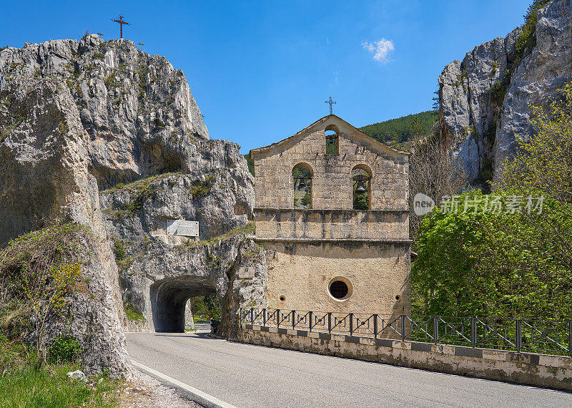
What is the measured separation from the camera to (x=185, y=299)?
41.3 metres

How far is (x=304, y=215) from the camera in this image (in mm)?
16297

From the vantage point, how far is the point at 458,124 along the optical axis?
137 ft

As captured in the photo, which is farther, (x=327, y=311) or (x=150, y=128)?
(x=150, y=128)

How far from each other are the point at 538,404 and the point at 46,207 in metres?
9.84

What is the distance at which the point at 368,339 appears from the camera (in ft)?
37.4

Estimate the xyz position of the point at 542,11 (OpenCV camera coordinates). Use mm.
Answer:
(21939, -16432, 37125)

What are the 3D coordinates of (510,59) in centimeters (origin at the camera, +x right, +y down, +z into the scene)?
(2229, -1428, 4300)

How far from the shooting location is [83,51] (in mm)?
46969

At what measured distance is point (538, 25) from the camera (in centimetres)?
3706

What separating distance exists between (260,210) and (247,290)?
3002mm

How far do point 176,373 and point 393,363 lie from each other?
5.28 meters

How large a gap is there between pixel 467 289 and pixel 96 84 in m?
41.9

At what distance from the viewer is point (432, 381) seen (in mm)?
8320

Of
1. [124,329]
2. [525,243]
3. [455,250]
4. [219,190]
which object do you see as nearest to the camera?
[525,243]

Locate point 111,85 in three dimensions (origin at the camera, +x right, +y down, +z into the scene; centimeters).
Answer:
(-1855, -1256, 4603)

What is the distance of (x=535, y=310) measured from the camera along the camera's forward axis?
46.4ft

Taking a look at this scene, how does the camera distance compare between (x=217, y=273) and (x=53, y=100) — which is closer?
(x=53, y=100)

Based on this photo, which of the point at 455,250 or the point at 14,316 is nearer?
the point at 14,316

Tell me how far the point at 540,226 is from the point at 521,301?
255cm

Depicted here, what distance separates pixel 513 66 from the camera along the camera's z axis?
41.4m

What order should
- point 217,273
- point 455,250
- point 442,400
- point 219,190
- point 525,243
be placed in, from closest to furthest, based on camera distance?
point 442,400, point 525,243, point 455,250, point 217,273, point 219,190

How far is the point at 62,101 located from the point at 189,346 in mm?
8814
